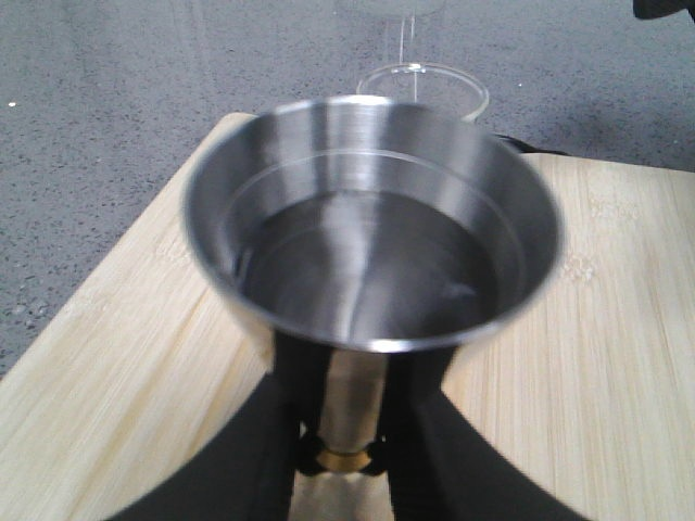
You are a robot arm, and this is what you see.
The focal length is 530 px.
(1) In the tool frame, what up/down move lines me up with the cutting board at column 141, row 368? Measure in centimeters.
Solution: 3.3 centimeters down
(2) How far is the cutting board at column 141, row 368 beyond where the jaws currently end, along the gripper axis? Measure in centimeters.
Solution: 5.8 centimeters
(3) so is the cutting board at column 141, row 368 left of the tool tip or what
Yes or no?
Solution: Yes
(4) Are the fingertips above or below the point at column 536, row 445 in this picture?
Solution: Above
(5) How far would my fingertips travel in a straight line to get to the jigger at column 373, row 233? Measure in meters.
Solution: 0.043 meters
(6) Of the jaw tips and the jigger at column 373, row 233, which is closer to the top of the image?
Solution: The jigger at column 373, row 233
